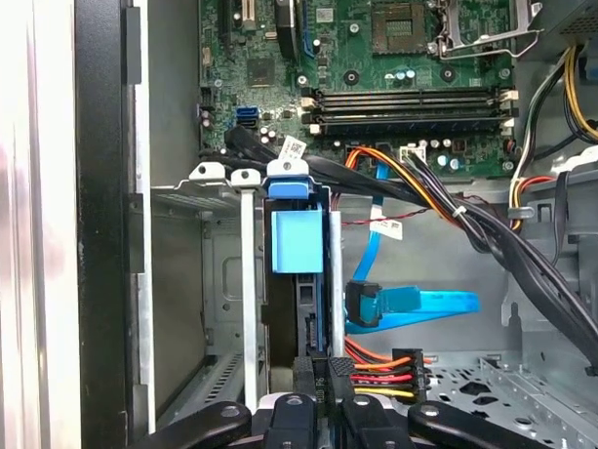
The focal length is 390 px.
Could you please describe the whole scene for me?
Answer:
The photo looks down into an open metal computer case with a green circuit board at the top. Bundles of black, orange, yellow and red wires run across the right side, along with bright blue cables and blue plastic parts near the middle. Dark gripper parts reach in from the bottom edge.
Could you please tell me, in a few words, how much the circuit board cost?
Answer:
The photo can't show its price.
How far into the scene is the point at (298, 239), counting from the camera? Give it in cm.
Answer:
16.2 centimeters.
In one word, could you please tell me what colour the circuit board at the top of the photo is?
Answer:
Green
